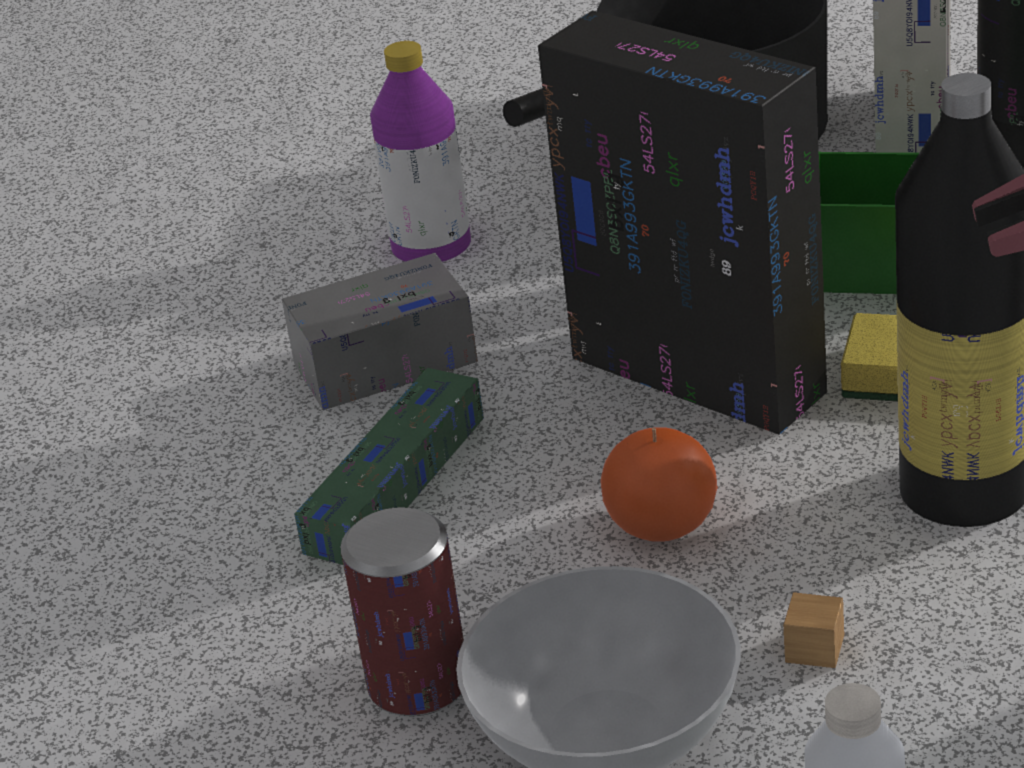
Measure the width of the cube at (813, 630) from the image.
0.04m.
